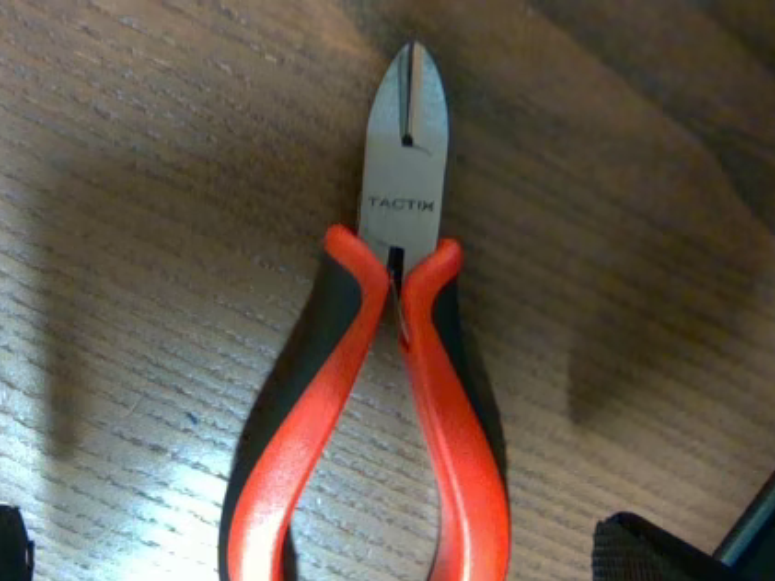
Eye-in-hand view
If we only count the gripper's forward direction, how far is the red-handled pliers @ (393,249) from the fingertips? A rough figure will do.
2 cm
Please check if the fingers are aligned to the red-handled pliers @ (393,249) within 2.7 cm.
No
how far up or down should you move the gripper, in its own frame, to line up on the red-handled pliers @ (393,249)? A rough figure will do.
4 cm up
